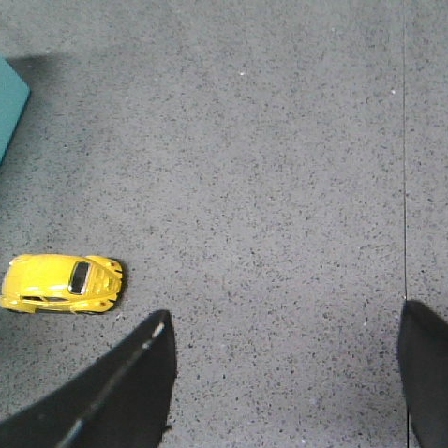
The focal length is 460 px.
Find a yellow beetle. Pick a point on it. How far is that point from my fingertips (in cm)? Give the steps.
Where the fingertips would meet: at (295, 340), depth ≈ 11.7 cm
Yellow beetle: at (39, 281), depth ≈ 36.2 cm
Forward = object depth - fingertip depth = 36.2 - 11.7 = 24.5 cm
Right of the fingertips ≈ -19.3 cm
Down from the fingertips ≈ 2.1 cm
Distance = √(forward² + right² + down²) = √(24.5² + (-19.3)² + 2.1²) = 31.3 cm
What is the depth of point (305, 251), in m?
0.362
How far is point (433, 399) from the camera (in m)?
0.093
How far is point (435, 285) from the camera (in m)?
0.328
